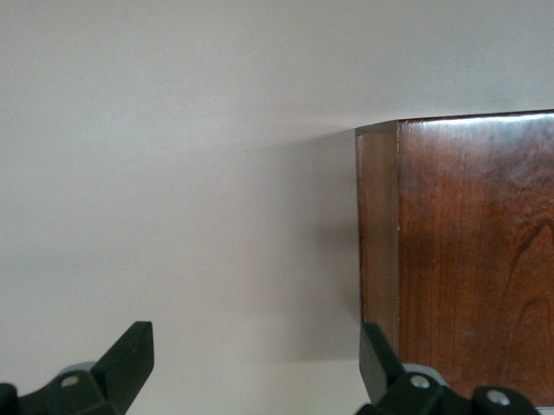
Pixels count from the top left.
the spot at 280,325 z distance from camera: 624 millimeters
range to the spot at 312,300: 615 millimeters
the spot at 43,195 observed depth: 592 millimeters
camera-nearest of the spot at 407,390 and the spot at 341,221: The spot at 407,390
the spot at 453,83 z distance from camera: 549 millimeters
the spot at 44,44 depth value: 551 millimeters
